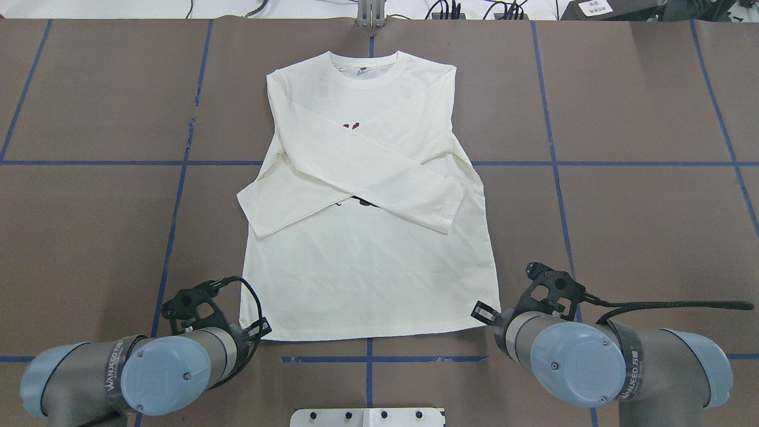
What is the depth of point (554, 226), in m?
0.854
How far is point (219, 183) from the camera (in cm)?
87.7
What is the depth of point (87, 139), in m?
0.908
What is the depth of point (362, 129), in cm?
92.5
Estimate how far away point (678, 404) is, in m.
0.403
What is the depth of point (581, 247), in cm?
83.2
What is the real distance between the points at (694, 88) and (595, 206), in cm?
42.2
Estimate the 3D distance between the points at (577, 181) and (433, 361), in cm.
48.8
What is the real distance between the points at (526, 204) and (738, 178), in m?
0.473
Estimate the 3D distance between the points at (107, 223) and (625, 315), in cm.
103.7
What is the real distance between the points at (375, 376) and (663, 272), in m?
0.600
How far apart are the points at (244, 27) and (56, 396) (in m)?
0.875
